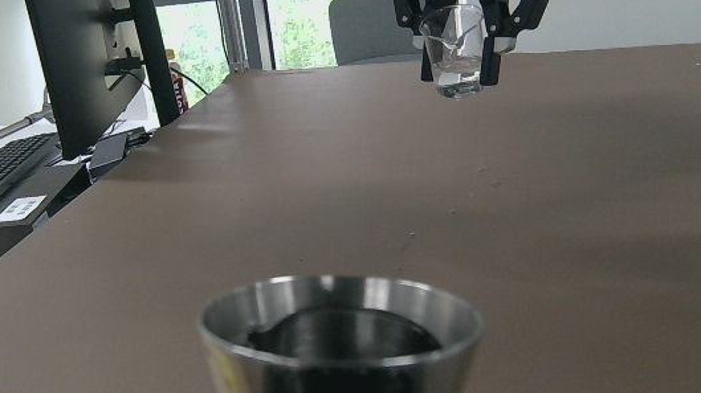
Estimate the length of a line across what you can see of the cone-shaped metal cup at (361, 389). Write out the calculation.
Real size: about 3.8 cm
Opposite edges: (217, 389), (459, 389)
Size in pixels = 459 - 217 = 242 px
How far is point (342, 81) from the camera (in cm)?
118.2
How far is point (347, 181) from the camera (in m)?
0.749
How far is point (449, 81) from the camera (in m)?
0.515
